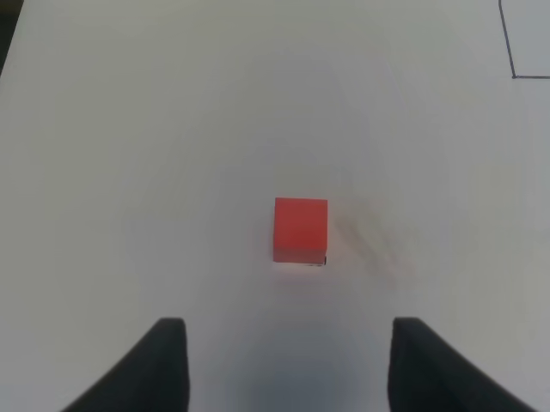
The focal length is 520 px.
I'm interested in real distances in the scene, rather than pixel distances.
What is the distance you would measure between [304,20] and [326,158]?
0.485ft

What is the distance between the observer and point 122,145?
451 millimetres

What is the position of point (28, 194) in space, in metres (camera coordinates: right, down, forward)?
(-0.203, -0.008, 0.437)

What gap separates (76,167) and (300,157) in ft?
0.62

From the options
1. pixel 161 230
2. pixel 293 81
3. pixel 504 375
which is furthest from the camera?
pixel 293 81

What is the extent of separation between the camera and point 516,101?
0.46m

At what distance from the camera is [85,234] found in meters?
0.42

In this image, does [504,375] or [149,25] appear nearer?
[504,375]

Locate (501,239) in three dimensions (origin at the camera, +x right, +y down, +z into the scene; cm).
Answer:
(17.7, 2.8, 41.0)

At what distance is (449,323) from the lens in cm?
38.7

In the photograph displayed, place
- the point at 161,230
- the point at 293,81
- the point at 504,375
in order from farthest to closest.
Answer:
the point at 293,81 > the point at 161,230 > the point at 504,375

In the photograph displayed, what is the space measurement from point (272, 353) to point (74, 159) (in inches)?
9.19

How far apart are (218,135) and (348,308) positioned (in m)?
0.18

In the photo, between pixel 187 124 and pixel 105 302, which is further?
pixel 187 124

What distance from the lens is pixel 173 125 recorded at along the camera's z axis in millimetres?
458

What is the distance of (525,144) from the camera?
17.37 inches

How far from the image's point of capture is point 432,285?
398 millimetres

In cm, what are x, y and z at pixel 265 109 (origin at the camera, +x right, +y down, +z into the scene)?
(-0.8, -8.3, 46.1)

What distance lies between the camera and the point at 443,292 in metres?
0.40

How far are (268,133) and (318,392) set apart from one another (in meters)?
0.21

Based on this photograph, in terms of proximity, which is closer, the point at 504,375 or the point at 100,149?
the point at 504,375

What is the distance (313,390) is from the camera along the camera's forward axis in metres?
0.37

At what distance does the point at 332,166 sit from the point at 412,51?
13.9cm
